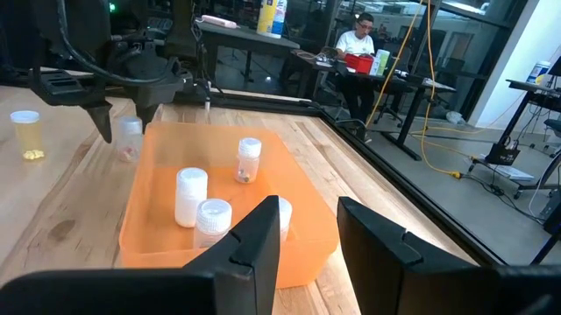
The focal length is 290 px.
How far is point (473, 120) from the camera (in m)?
4.015
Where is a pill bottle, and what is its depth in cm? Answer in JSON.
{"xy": [191, 179], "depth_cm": 29.5}
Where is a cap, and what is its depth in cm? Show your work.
Position in the image: (213, 223)
Edges: (212, 234), (215, 198)
Size in the image = √((215 − 212)² + (234 − 198)²) = 36 px
Physical size ≈ 3.4 cm
Distance = focal length × physical size / size in the image = 290 × 3.4 / 36 = 27.4 cm
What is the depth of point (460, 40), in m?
3.660
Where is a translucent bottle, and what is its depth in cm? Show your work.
Position in the image: (129, 136)
Edges: (129, 116), (129, 161)
Size in the image = 161 − 116 = 45 px
Physical size ≈ 6.7 cm
Distance = focal length × physical size / size in the image = 290 × 6.7 / 45 = 43.2 cm
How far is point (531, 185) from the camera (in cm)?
261.7
